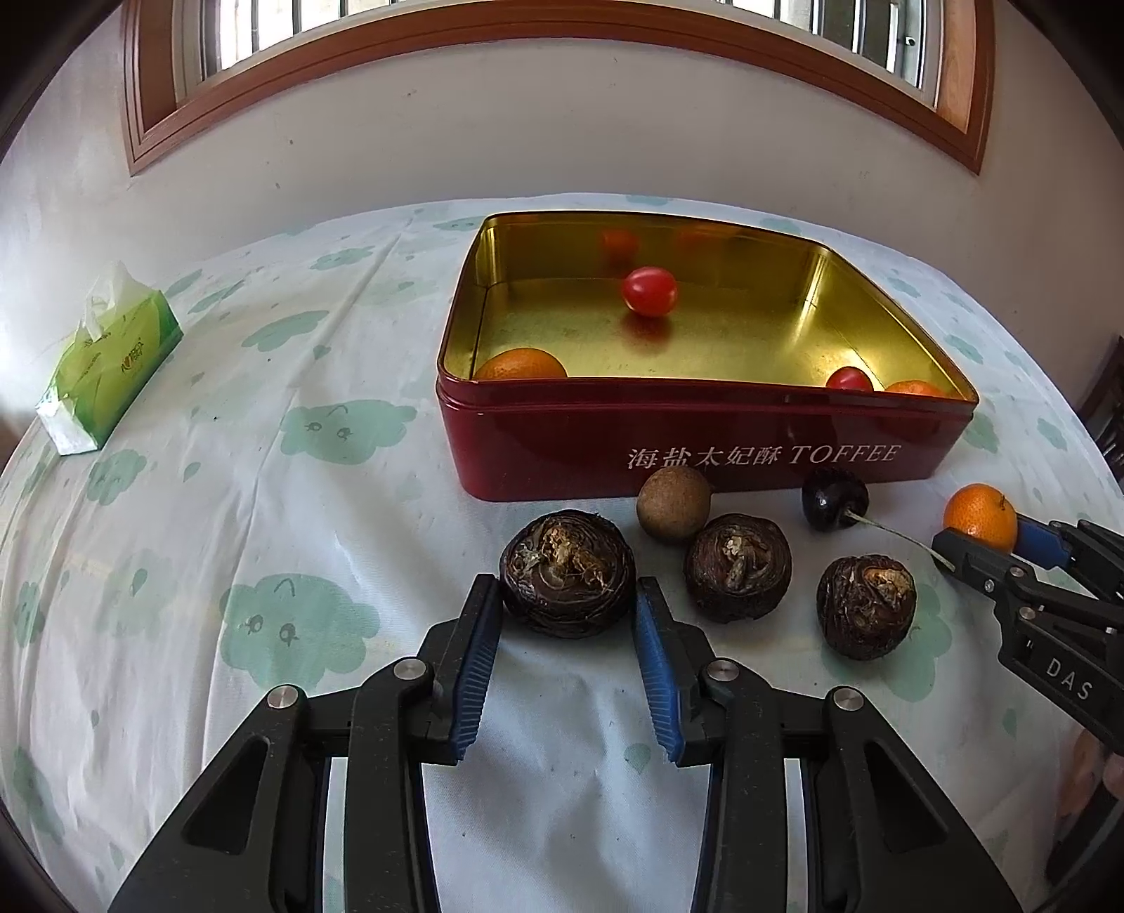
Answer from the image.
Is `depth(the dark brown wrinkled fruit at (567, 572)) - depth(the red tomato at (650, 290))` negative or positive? Negative.
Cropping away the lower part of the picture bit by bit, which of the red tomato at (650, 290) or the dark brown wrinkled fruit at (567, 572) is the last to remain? The red tomato.
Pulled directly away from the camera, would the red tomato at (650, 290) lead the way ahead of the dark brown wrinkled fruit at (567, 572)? Yes.
